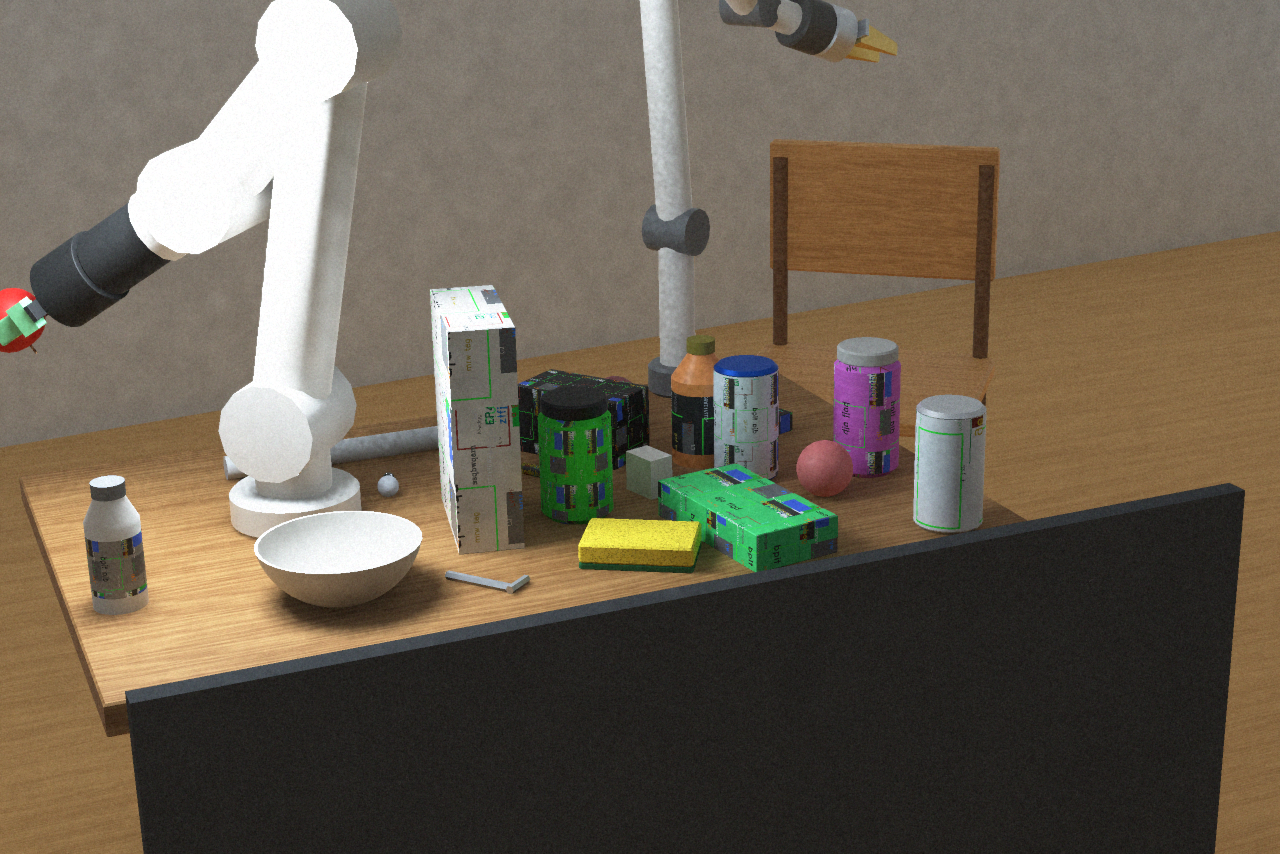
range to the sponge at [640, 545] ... 1.81m
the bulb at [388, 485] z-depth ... 2.00m
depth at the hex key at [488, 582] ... 1.79m
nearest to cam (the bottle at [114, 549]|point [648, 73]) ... the bottle at [114, 549]
